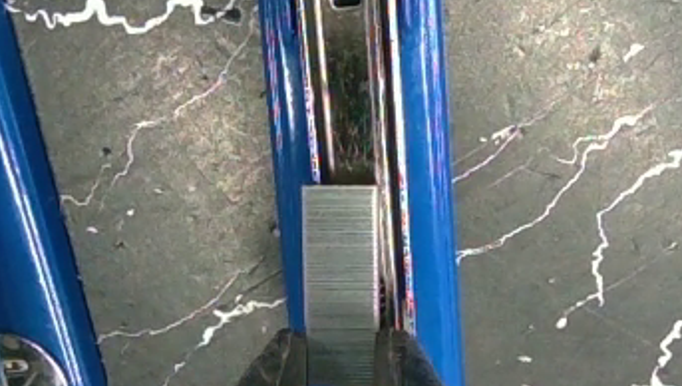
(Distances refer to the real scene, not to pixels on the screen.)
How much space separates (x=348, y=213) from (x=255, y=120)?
0.127ft

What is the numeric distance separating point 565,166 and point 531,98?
0.052ft

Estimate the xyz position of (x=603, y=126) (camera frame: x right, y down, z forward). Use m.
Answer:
(0.052, -0.013, 0.170)

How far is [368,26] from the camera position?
0.461 feet

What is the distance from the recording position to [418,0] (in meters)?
0.15

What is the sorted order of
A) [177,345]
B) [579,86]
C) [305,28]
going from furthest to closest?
[177,345]
[579,86]
[305,28]

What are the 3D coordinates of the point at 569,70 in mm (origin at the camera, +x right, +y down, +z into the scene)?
(45, -24, 167)

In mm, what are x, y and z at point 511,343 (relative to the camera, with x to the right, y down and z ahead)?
(38, 33, 186)

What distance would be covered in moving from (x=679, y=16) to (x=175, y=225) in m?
0.11

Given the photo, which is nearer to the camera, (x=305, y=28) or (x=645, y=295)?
(x=305, y=28)

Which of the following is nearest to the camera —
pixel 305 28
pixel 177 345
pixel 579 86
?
pixel 305 28

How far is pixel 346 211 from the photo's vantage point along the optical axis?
0.471 feet

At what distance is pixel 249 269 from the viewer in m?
0.18

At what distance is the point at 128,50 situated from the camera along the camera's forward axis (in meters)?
0.17

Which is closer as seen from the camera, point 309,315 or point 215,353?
point 309,315

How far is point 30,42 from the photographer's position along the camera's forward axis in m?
0.17

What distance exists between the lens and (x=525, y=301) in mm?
183

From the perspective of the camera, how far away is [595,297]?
0.599ft

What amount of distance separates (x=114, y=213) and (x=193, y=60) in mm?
37

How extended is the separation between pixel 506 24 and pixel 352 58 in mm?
39

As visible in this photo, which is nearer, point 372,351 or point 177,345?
point 372,351

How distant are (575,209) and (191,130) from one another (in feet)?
0.26

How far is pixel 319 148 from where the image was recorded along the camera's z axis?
0.15 metres
